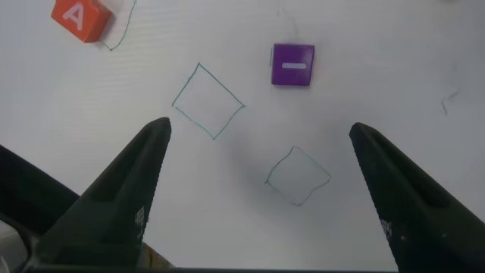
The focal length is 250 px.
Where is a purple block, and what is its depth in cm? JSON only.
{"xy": [292, 55], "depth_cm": 18.1}
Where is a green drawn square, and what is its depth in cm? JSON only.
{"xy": [214, 133], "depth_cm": 22.8}
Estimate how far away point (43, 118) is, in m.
0.237
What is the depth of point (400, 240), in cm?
8.6
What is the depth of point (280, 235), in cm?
27.0
